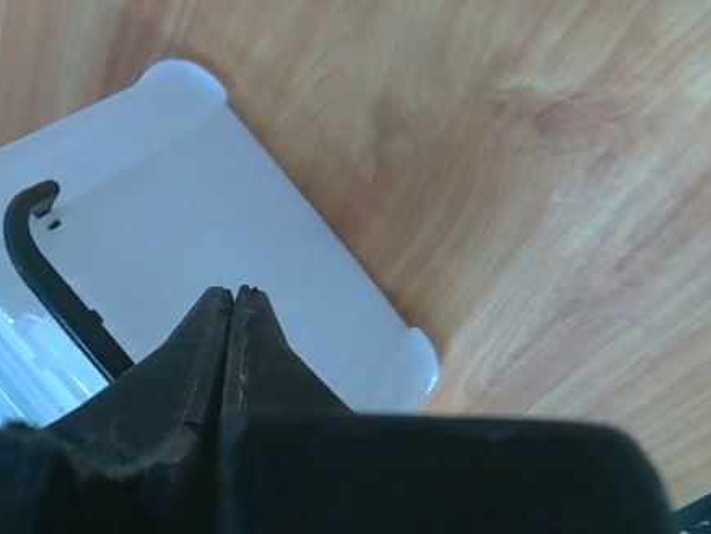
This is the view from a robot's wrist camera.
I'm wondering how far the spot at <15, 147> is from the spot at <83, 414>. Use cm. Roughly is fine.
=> 13
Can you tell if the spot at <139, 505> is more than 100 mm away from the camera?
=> no
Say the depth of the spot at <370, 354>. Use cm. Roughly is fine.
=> 24
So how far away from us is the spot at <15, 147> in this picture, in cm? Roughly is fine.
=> 18
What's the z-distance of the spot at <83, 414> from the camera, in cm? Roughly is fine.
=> 8
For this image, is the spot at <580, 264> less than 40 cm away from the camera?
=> yes
